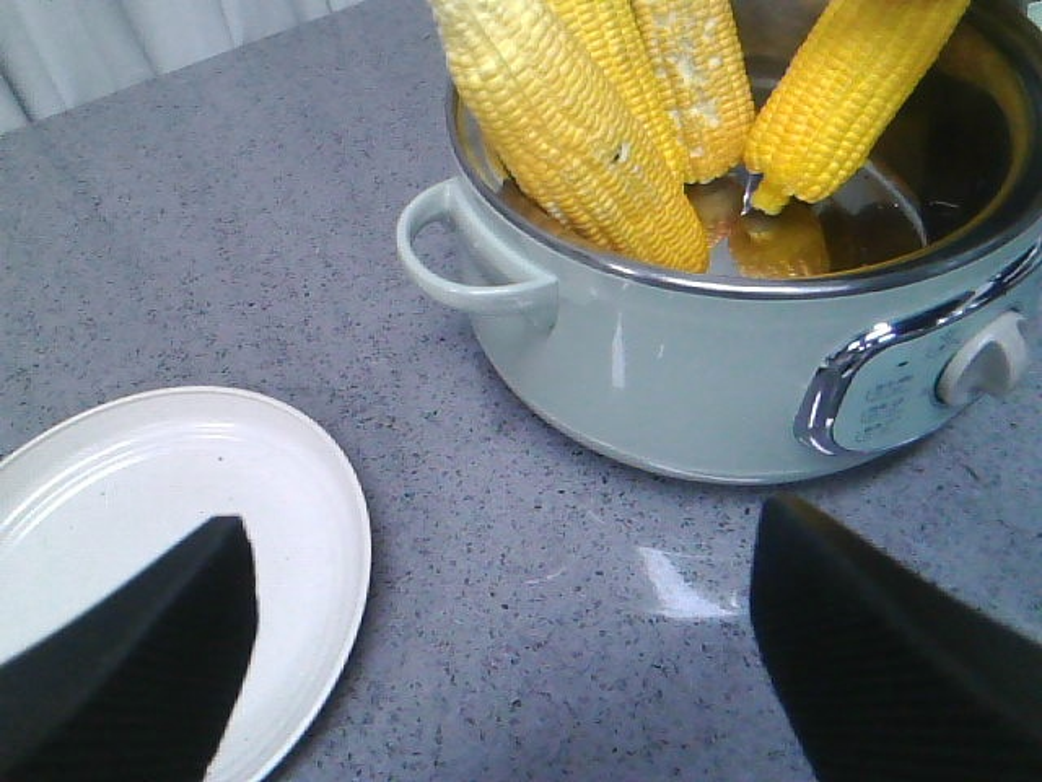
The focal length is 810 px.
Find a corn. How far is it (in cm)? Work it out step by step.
Position in the image: (866, 52)
Endpoints: (793, 58), (888, 122)
Size in the image = √((888 - 793)² + (122 - 58)²) = 115 px
True size ≈ 4.9 cm
Depth = focal length · true size / size in the image = 810 · 4.9 / 115 = 34.5 cm
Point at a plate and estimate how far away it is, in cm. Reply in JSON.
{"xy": [109, 487], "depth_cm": 37.8}
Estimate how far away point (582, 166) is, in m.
0.29
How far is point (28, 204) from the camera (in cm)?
53.8
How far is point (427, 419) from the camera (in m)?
0.40
